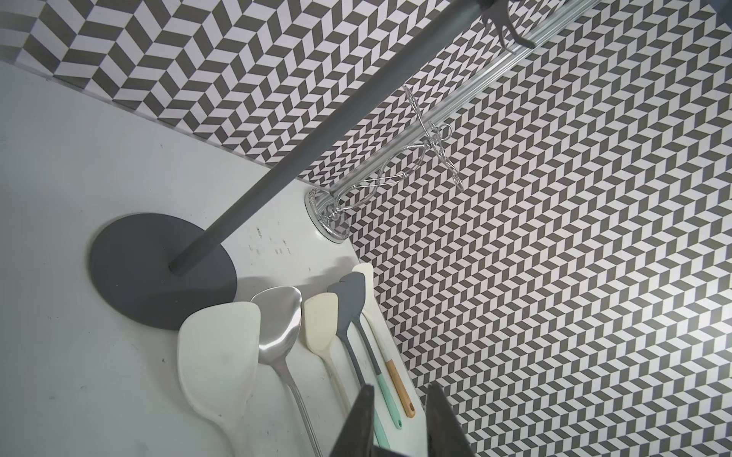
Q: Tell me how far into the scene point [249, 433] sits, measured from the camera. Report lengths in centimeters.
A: 29.6
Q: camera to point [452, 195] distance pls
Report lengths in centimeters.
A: 72.0
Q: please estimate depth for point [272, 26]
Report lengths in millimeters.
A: 348
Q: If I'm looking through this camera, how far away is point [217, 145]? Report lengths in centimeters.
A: 46.5
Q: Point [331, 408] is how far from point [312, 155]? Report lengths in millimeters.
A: 369
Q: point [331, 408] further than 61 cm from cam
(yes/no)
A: no
